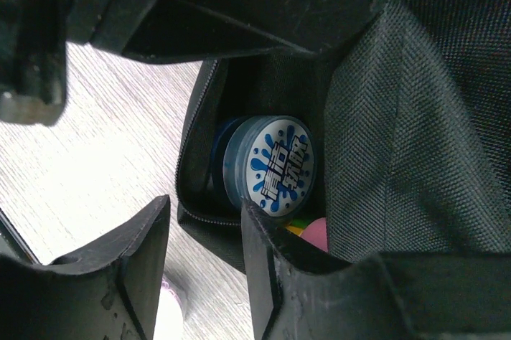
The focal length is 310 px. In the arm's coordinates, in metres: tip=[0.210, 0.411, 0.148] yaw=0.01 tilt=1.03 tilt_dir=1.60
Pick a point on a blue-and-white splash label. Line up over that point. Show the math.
Blue-and-white splash label: pixel (280, 157)
Spot straight below the gripper: (206, 206)
Error right in the picture ≈ 0.043 m
Error up in the picture ≈ 0.028 m
Picture right, in the arm's axes = (cos(yaw), sin(yaw)) = (cos(0.01), sin(0.01)) = (1.000, 0.010)
Picture up, in the arm's axes = (-sin(yaw), cos(yaw)) = (-0.010, 1.000)
Move = error right × picture right + error up × picture up = 0.043 × (1.000, 0.010) + 0.028 × (-0.010, 1.000) = (0.043, 0.028) m
Goal = tip + move = (0.210, 0.411) + (0.043, 0.028) = (0.253, 0.439) m
Distance to move = √(0.043² + 0.028²) = 0.051 m
Already lined up (within 0.02 m)? 0.051 ≥ 0.02, so no
